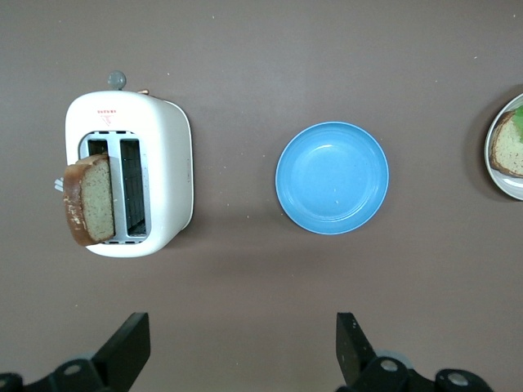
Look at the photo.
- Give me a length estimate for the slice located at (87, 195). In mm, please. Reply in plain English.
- Looks like 102 millimeters.
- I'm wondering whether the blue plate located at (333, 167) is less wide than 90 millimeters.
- Nope.
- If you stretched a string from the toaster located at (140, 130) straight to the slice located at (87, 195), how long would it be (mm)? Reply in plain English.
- That's roughly 103 millimeters.
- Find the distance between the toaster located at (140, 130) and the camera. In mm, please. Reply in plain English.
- Approximately 400 millimeters.
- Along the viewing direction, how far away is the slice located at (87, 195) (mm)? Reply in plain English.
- Around 363 millimeters.
